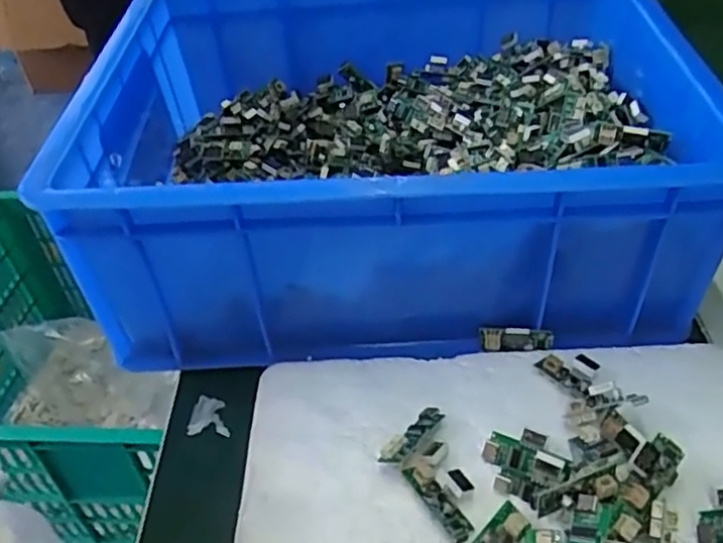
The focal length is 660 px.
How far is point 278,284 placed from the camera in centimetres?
33.7

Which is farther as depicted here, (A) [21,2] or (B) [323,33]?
(A) [21,2]

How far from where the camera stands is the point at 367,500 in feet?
0.999

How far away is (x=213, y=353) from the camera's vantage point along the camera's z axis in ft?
1.210

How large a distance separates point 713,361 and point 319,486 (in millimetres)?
211

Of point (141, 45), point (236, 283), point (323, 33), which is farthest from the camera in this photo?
point (323, 33)

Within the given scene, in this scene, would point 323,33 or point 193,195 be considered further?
point 323,33

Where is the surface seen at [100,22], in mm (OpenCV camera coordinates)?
(-367, -350, 934)

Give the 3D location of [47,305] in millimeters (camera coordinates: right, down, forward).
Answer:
(-555, 59, 1204)

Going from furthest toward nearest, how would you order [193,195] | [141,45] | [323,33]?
[323,33] → [141,45] → [193,195]

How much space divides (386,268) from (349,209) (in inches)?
1.91

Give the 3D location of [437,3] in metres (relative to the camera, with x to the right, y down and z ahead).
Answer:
(0.054, -0.193, 0.467)

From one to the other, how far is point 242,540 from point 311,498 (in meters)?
0.034

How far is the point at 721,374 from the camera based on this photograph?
332 millimetres

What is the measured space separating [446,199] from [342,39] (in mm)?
245

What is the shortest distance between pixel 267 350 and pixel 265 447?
5.6cm

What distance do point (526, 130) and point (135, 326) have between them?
25.6 centimetres

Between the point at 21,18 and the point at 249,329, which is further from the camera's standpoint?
the point at 21,18

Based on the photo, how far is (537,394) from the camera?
33.5cm

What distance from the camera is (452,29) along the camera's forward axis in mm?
476

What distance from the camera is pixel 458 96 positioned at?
466mm

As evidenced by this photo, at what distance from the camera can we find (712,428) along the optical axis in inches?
12.31

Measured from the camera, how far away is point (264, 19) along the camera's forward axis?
18.70 inches
